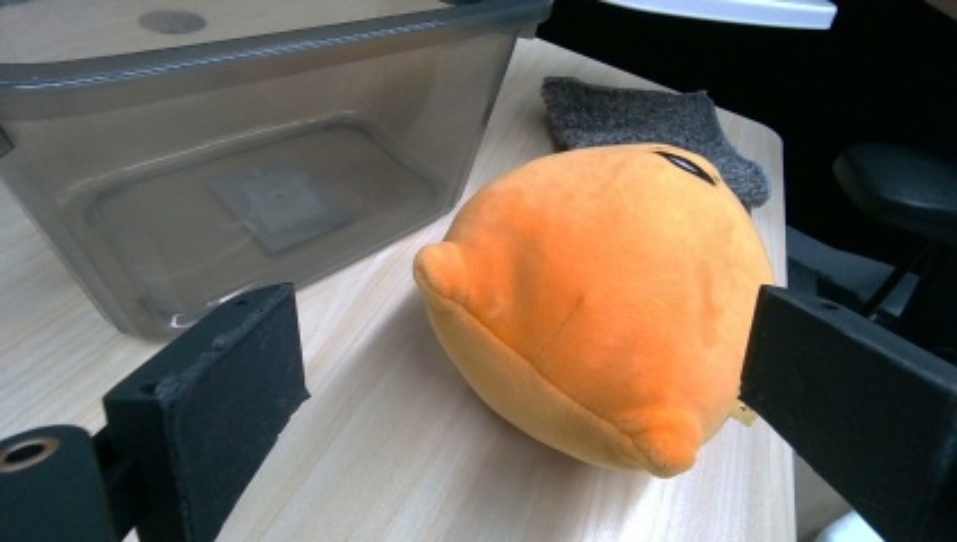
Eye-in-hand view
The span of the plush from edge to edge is eleven centimetres.
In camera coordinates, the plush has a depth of fifteen centimetres.
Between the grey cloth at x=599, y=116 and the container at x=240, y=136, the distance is thirty-one centimetres.
